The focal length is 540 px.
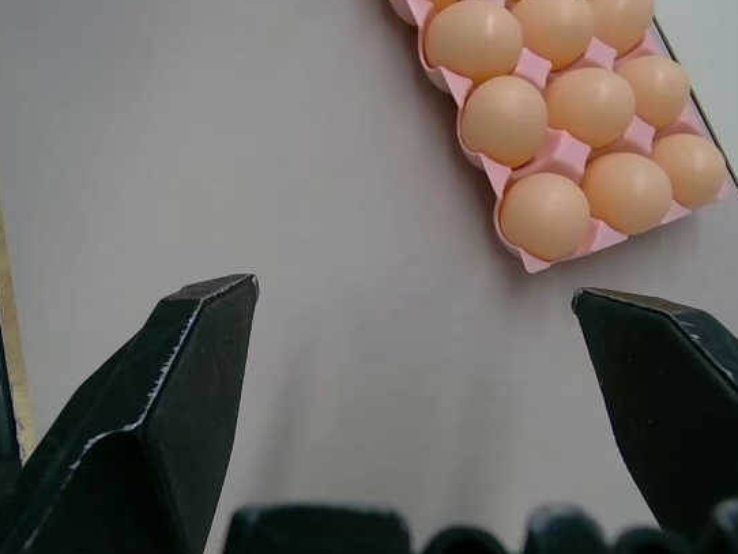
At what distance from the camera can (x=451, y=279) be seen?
0.24 metres

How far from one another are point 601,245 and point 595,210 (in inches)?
0.69

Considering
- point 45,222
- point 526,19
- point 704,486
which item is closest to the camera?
point 704,486

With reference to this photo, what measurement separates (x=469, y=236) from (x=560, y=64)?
0.10 meters

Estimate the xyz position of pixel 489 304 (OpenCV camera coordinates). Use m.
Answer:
(0.055, 0.012, 0.242)

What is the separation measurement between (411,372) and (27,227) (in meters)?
0.16

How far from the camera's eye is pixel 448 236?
250 mm

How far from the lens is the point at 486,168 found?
0.23m

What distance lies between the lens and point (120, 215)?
0.22m

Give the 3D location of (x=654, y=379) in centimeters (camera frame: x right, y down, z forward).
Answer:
(4.1, 1.5, 7.7)

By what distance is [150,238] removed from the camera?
0.22 m

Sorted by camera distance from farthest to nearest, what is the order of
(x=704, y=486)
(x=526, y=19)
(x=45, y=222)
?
(x=526, y=19), (x=45, y=222), (x=704, y=486)

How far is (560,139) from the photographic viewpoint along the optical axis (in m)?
0.24

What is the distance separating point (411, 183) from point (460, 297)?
0.06 meters

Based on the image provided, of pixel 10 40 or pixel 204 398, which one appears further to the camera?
pixel 10 40

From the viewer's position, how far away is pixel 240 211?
0.745ft

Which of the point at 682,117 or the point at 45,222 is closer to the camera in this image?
the point at 45,222

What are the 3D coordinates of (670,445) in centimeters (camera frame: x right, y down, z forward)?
(4.2, 2.4, 7.4)

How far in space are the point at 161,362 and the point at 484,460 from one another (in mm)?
178

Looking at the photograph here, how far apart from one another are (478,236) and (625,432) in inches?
6.86

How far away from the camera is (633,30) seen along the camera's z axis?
0.27 meters

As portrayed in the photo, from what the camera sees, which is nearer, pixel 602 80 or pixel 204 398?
pixel 204 398

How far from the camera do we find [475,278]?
0.25 m
